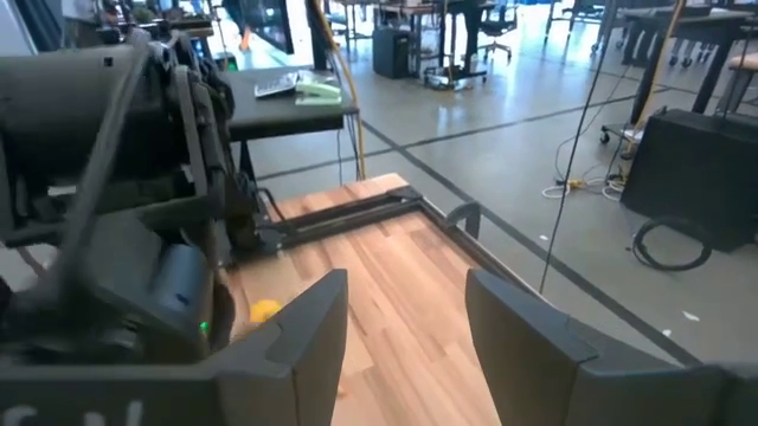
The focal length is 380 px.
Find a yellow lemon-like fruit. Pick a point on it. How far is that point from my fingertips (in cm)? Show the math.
Where the fingertips would meet: at (413, 280), depth ≈ 10.9 cm
Yellow lemon-like fruit: at (258, 308), depth ≈ 55.3 cm
Forward = object depth - fingertip depth = 55.3 - 10.9 = 44.4 cm
Right of the fingertips ≈ -17.9 cm
Down from the fingertips ≈ 11.6 cm
Total distance = √(forward² + right² + down²) = √(44.4² + (-17.9)² + 11.6²) = 49.3 cm
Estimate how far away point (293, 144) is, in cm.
330.8
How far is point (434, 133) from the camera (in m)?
3.49
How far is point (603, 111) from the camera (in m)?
3.70
